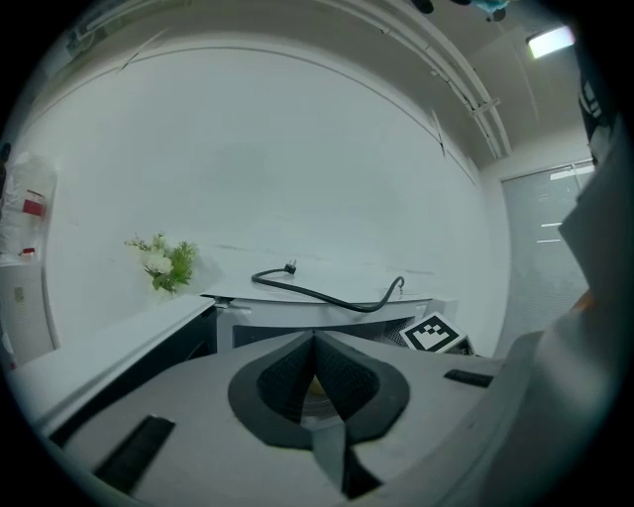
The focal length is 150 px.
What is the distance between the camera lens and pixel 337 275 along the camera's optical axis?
53.7 centimetres

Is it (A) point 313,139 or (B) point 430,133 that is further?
(B) point 430,133

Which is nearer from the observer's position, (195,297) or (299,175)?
(195,297)

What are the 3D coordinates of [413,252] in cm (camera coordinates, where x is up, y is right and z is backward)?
(0.8, 49.6, -69.8)

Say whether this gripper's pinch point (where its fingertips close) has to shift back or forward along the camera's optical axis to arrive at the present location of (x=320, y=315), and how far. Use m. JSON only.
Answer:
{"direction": "forward", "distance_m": 0.069}

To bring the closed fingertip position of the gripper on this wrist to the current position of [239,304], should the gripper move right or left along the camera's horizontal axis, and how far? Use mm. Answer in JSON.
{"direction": "left", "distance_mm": 93}

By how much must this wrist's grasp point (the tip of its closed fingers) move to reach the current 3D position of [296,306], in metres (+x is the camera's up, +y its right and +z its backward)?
(-0.009, -0.033, -0.058)

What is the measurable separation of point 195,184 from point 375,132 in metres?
0.914

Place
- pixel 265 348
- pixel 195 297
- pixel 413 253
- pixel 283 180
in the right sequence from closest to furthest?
pixel 265 348 → pixel 195 297 → pixel 283 180 → pixel 413 253

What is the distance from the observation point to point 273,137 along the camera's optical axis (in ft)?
1.593

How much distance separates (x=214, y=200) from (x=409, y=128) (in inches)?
53.02

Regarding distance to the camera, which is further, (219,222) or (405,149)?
(405,149)

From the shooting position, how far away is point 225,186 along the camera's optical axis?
1.393ft

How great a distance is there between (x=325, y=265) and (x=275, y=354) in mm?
458

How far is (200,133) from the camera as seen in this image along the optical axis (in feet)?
1.262

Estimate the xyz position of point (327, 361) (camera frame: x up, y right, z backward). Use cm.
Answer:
(-6.9, 0.6, -8.2)

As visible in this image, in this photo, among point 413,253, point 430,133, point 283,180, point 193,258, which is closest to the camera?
point 193,258

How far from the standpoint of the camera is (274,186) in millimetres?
482

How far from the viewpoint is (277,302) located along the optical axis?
161 millimetres

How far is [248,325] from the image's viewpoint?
5.91 inches

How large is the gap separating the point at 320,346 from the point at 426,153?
1396 mm

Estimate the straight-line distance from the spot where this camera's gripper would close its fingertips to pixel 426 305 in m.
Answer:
0.263

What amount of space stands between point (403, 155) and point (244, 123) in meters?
0.872

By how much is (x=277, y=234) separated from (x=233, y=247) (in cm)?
14.7

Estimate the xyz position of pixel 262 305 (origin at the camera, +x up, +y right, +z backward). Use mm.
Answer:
(-57, -62, -155)

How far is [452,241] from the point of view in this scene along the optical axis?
883mm

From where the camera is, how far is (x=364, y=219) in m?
0.598
